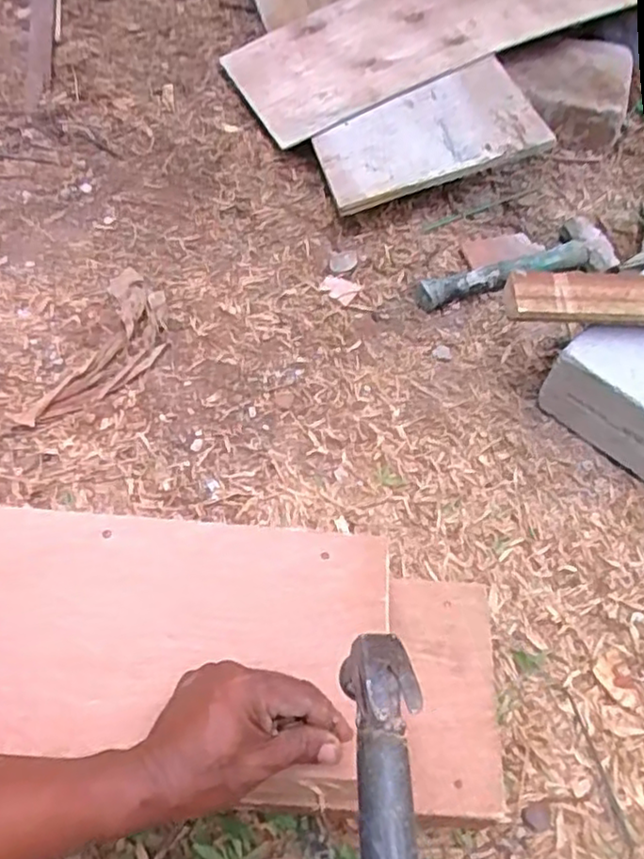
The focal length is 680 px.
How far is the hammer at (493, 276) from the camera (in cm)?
91.7
